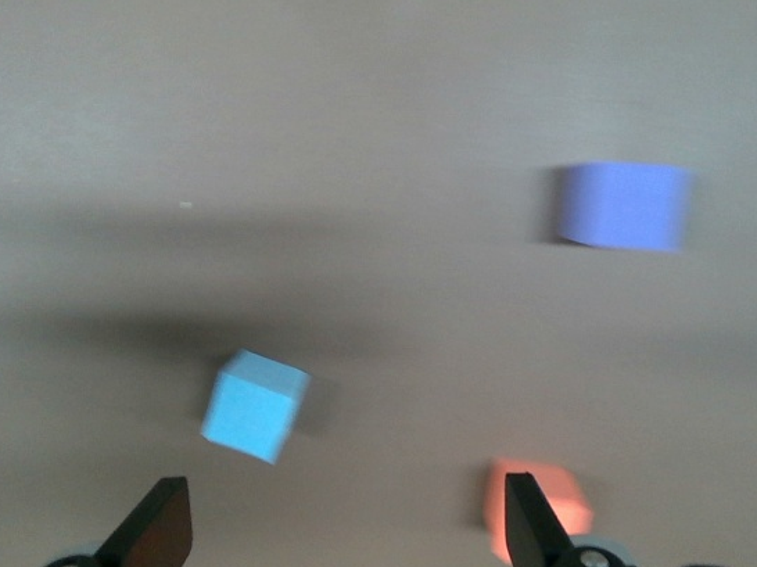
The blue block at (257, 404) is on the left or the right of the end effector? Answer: Left.
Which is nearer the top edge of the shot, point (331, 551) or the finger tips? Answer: The finger tips.
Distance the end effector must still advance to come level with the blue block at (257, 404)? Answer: 0.246 m.
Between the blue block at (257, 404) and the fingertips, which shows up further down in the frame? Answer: The fingertips.
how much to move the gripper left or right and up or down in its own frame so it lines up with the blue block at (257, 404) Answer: Left 0.084 m and down 0.058 m.
